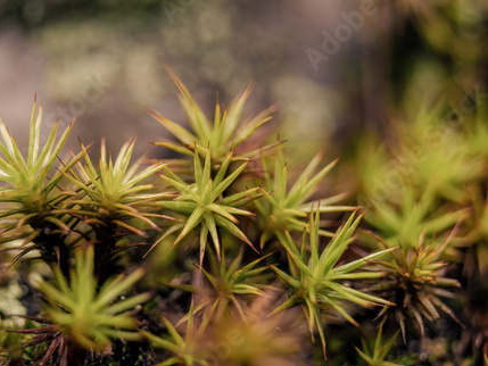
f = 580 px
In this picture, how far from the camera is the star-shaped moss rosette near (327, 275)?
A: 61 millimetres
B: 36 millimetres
A
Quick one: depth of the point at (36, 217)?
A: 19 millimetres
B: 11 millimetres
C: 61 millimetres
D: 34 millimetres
C
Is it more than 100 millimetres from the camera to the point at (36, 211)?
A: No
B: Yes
A
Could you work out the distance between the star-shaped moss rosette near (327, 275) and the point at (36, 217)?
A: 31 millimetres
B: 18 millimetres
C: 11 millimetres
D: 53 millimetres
A
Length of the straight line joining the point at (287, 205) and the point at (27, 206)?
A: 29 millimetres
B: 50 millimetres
A
